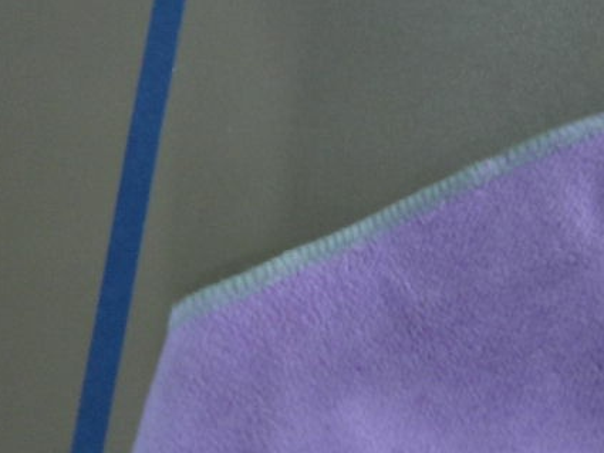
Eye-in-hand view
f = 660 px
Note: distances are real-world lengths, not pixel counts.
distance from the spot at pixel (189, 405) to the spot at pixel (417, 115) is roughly 10.2 cm
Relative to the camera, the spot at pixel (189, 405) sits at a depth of 17.8 cm.
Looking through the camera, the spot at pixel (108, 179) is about 20.4 cm away.
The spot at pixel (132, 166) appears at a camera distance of 20.3 cm.
